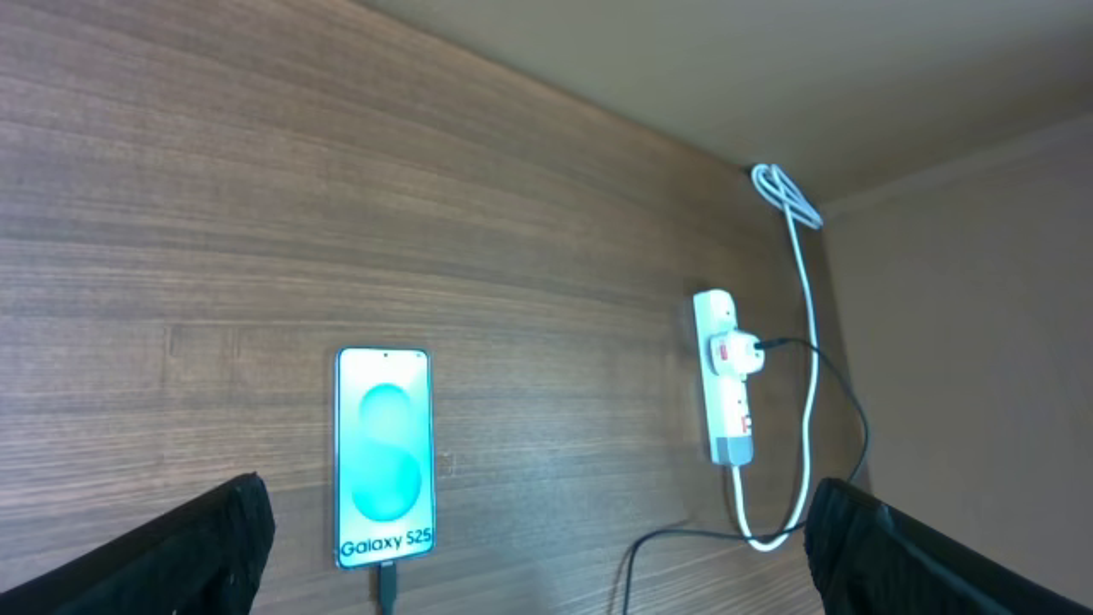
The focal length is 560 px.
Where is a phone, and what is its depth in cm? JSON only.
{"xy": [385, 487], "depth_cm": 38.0}
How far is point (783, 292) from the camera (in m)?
0.823
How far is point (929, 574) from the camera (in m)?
0.067
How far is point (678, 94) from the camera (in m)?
0.633
